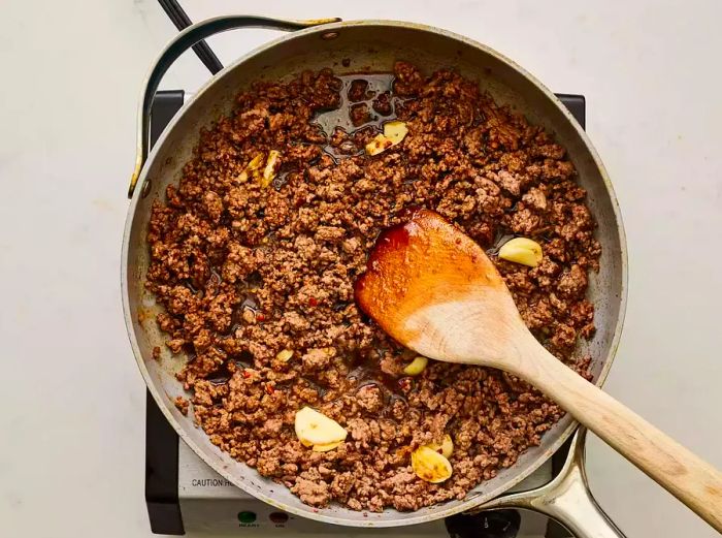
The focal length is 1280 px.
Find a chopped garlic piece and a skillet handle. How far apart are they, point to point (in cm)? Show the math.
Chopped garlic piece: at (317, 428), depth ≈ 79.2 cm
Skillet handle: at (184, 46), depth ≈ 75.5 cm
Difference across the image ≈ 24.1 cm
Depth difference = 79.2 - 75.5 = 3.7 cm
Straight-line distance = √(difference across the image² + depth difference²) = √(24.1² + 3.7²) = 24.4 cm
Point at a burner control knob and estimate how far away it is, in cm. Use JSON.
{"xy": [485, 525], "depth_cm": 78.4}
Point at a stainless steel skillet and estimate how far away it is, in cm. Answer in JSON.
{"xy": [373, 58], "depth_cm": 82.0}
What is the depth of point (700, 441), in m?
0.864
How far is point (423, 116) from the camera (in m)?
0.811
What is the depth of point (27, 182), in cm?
87.5
